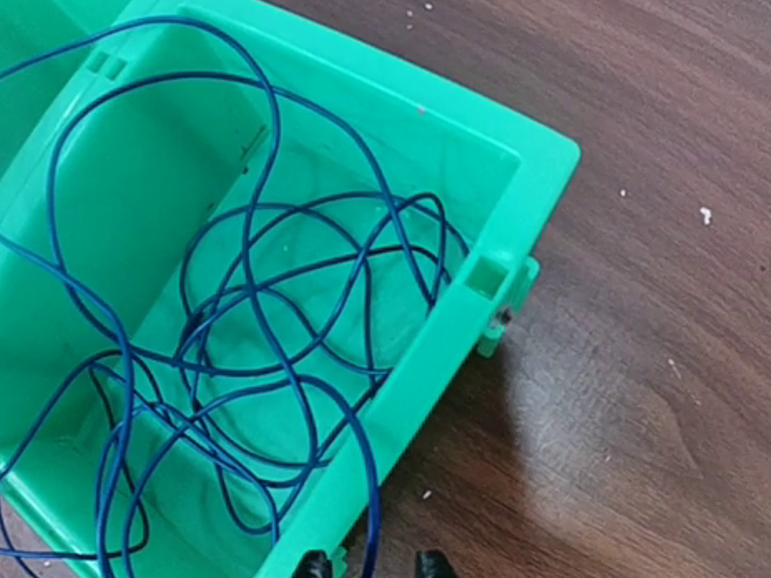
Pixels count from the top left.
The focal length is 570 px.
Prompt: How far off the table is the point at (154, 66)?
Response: around 7 centimeters

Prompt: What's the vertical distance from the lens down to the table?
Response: around 18 centimeters

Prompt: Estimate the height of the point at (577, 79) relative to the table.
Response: around 0 centimeters

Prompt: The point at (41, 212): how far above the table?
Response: around 8 centimeters

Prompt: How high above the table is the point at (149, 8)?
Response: around 8 centimeters

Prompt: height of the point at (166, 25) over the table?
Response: around 8 centimeters

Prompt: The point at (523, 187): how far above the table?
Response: around 8 centimeters

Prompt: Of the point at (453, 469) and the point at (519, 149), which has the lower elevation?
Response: the point at (453, 469)

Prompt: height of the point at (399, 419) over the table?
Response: around 8 centimeters

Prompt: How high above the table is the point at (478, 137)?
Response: around 8 centimeters

